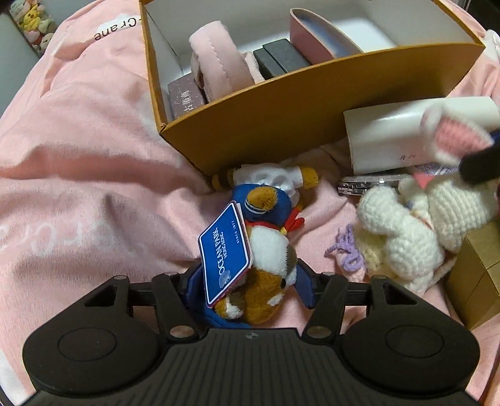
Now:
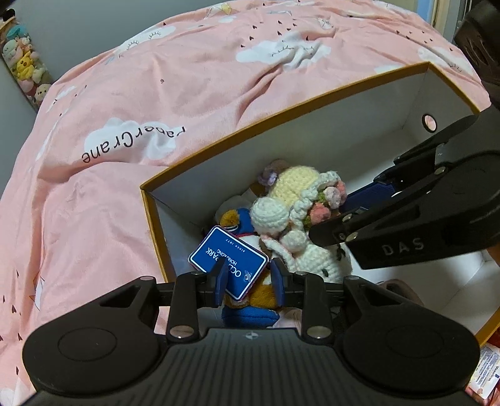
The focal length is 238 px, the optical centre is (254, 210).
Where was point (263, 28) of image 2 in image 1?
out of view
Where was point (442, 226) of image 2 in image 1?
on the gripper
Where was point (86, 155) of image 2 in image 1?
[98, 34]
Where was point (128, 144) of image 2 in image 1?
[132, 24]
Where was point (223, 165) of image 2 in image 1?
out of view
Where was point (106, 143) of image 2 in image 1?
[115, 25]
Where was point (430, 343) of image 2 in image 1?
on the gripper
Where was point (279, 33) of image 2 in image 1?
out of view
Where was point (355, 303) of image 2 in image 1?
on the gripper
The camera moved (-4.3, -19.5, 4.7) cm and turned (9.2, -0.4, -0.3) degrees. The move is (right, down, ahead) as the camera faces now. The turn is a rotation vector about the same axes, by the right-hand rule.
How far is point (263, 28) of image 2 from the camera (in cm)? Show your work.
Match in image 1: out of view, so can't triangulate
Estimated depth ~ 42.1 cm
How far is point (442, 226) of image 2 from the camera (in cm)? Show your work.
Match in image 1: it moves with the camera, so can't triangulate
Estimated depth ~ 6.3 cm
